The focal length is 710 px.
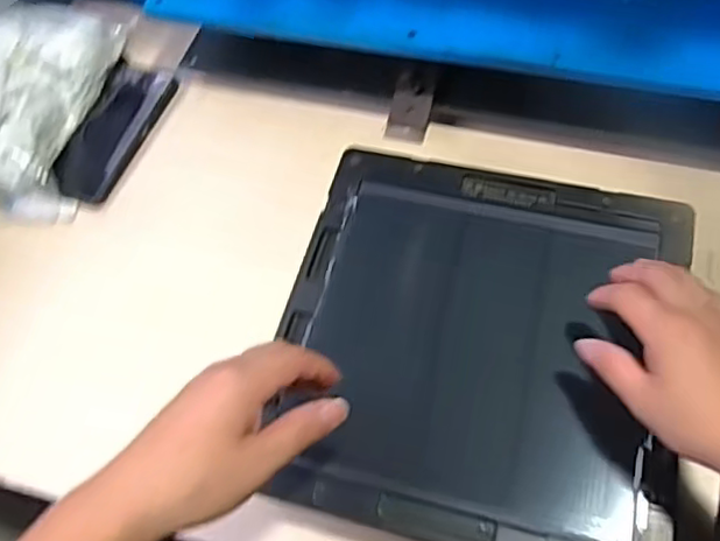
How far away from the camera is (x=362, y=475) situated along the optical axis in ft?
1.693

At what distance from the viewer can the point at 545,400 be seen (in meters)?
0.502

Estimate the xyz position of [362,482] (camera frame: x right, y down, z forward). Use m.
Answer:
(0.006, 0.136, 0.515)

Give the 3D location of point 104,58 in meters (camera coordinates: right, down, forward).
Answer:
(-0.264, -0.225, 0.755)

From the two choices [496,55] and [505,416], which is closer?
[505,416]

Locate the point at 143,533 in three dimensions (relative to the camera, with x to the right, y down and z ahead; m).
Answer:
(-0.096, 0.116, 0.372)

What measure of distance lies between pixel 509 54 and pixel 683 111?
17.9cm

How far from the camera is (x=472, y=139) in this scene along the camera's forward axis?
67.8cm

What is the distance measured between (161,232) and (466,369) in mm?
342

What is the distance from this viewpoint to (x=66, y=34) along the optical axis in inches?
28.80

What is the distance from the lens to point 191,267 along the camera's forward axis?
71.5 cm

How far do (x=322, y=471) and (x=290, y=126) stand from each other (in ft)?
1.135

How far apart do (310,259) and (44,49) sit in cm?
37.1

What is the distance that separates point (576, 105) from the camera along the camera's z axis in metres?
0.655

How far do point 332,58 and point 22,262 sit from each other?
13.36 inches

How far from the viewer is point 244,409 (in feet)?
1.318

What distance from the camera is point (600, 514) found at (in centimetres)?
47.0

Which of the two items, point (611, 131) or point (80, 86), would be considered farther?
point (80, 86)

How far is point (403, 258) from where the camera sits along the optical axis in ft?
1.846

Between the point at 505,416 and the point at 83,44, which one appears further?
the point at 83,44

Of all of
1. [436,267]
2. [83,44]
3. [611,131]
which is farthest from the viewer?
[83,44]

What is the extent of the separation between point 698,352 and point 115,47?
0.652 meters

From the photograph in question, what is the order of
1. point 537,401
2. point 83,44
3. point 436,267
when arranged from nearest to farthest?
point 537,401 < point 436,267 < point 83,44
